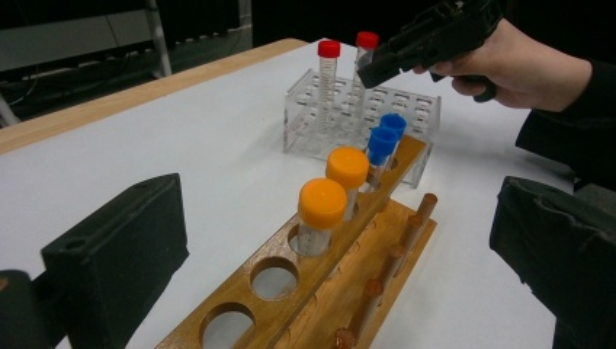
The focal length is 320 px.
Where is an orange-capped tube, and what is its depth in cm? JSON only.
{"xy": [321, 205], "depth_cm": 13.2}
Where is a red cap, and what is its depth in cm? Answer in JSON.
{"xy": [327, 45], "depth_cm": 28.4}
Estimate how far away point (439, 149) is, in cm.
39.6
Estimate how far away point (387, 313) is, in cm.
21.5
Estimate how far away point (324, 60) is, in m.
0.29
